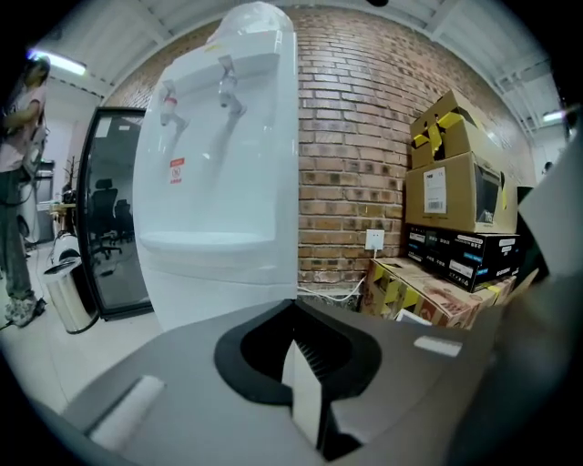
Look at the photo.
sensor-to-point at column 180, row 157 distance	17.8 cm
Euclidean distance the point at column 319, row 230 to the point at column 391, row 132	58.4 cm
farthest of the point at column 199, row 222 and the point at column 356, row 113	The point at column 356, row 113
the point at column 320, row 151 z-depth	51.4 cm
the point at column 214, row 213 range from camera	18.8 cm
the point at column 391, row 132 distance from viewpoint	46.7 cm
